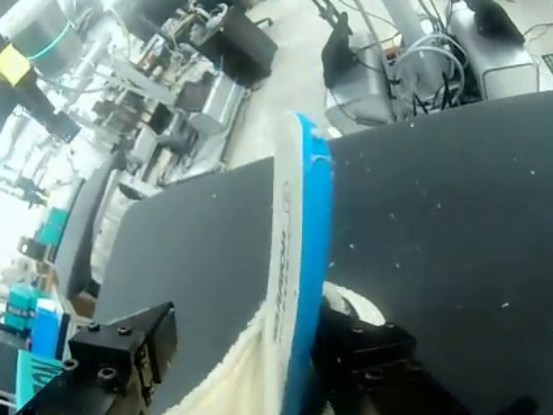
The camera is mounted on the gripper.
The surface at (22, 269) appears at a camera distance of 332.6 centimeters.
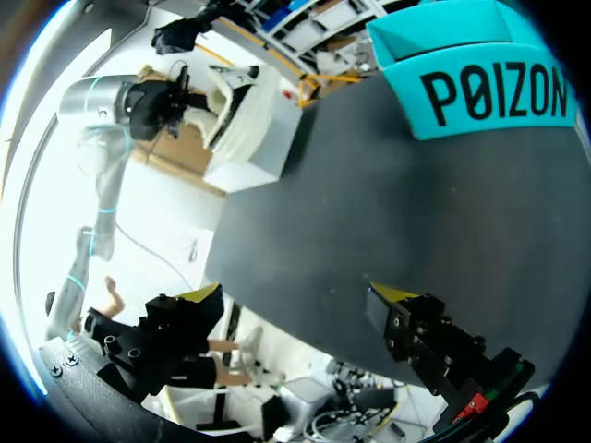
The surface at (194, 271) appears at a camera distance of 141.5 centimeters.
